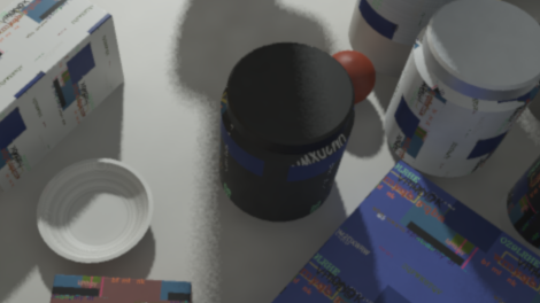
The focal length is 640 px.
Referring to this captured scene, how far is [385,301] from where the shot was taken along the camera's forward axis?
40.9cm

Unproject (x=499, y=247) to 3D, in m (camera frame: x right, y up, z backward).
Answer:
(0.149, -0.063, -0.435)

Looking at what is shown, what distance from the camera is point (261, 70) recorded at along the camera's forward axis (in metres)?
0.401

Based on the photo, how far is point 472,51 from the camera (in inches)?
16.37

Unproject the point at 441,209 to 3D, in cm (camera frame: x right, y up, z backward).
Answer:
(11.5, -3.9, -44.6)

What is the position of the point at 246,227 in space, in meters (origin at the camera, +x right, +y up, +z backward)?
(-0.017, -0.055, -0.459)

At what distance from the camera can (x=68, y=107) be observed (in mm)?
468

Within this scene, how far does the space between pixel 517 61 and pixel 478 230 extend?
112mm

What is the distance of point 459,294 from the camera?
415 millimetres

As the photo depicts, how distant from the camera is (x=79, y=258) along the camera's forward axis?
1.367 ft

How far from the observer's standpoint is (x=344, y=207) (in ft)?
1.557

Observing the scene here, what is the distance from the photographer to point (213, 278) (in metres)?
0.437

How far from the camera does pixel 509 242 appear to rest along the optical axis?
17.22 inches
